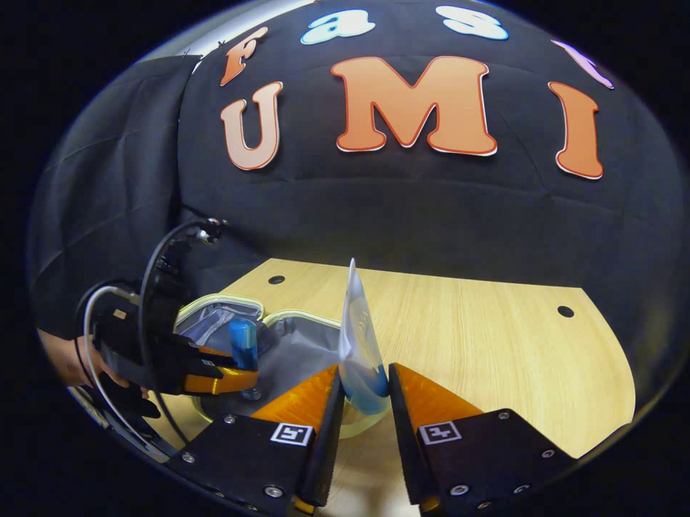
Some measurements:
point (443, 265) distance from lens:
22.5 in
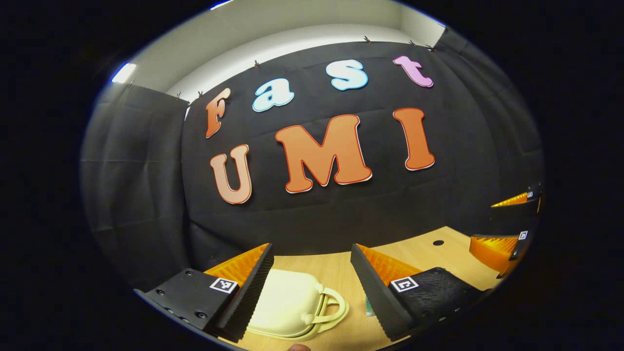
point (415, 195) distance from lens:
23.5 in
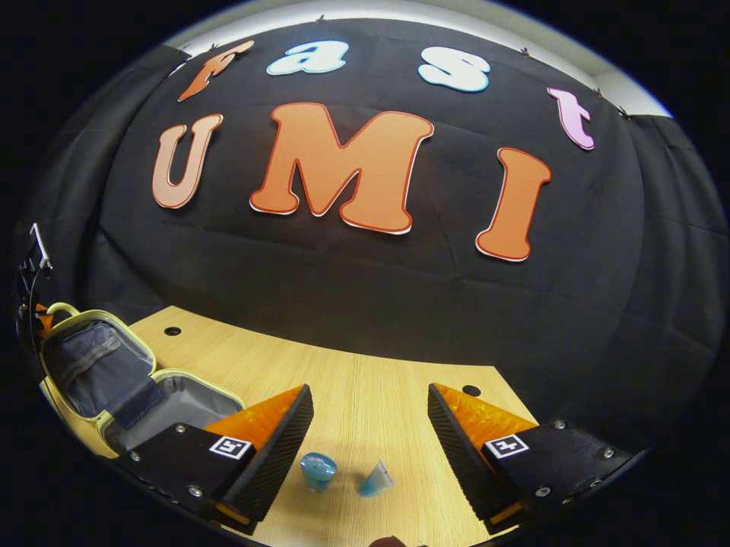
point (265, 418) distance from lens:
3.7 in
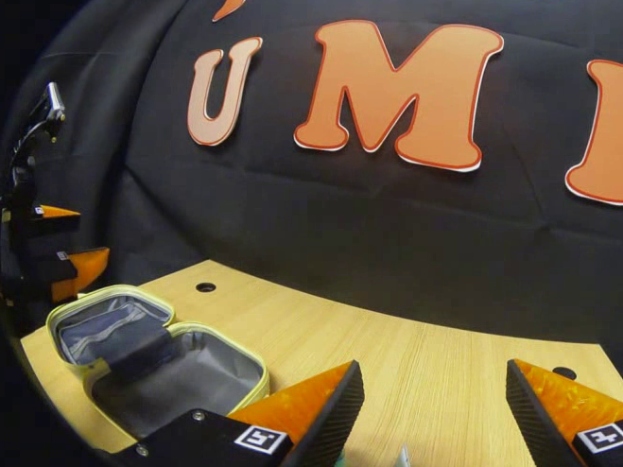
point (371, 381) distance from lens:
17.4 in
